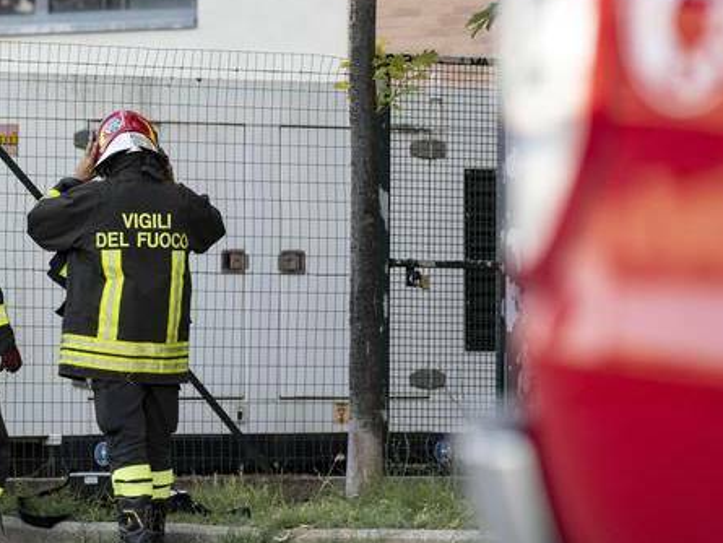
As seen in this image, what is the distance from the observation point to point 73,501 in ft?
52.4

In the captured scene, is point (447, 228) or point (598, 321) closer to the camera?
point (598, 321)

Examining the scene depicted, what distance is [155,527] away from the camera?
1443cm

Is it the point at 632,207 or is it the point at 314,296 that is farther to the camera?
the point at 314,296

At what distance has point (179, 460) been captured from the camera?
60.9 ft

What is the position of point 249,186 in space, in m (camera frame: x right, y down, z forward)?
(-0.63, -0.48, 18.93)

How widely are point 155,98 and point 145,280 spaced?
15.7 feet

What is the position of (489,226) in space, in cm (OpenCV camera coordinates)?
(73, -25, 1906)

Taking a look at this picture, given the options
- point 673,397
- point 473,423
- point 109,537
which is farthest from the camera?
point 109,537

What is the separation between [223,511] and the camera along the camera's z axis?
1576 centimetres

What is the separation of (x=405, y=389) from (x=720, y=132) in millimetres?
15292

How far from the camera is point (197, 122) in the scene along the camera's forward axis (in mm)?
18991

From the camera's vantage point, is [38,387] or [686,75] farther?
[38,387]

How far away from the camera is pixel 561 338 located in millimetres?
3809

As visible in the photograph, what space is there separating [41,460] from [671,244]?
15.0 meters

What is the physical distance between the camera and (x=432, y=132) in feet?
61.9

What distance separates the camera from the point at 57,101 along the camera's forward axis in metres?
18.6

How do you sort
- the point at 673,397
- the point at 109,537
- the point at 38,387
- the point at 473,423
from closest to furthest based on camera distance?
1. the point at 673,397
2. the point at 473,423
3. the point at 109,537
4. the point at 38,387

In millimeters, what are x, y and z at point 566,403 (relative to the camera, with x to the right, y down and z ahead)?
(227, 147, 3736)

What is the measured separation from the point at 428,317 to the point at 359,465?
7.67ft

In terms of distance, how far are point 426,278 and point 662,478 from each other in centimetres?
1513

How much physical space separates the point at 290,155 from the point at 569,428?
15259 millimetres

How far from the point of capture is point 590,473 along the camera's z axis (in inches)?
144
